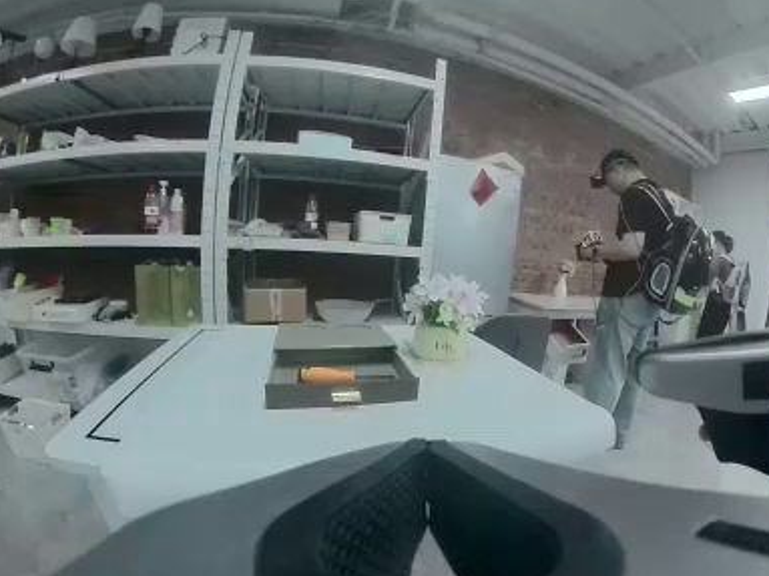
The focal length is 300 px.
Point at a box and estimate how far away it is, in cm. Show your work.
Location: (272, 302)
Edge pixels: (243, 302), (306, 302)
Size in the image = 306 - 243 = 63 px
Physical size ≈ 28.3 cm
Distance from the camera = focal length · physical size / size in the image = 300 · 28.3 / 63 = 134.8 cm
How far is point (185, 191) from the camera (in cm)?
157.4
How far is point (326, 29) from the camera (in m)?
1.673
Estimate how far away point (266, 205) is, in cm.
175.0
